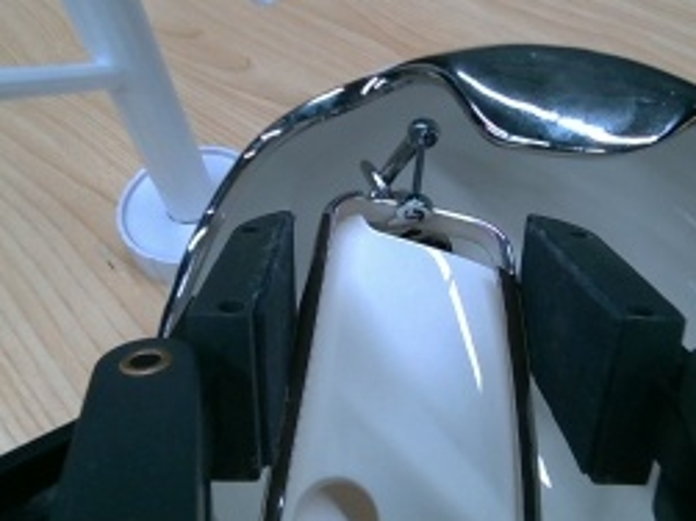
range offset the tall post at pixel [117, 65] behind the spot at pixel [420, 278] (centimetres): 7.1
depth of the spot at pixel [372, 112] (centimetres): 10.3
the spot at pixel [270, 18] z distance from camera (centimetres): 31.6
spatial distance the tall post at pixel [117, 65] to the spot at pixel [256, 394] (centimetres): 12.7
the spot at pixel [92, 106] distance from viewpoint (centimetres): 29.1
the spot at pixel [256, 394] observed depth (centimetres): 7.8
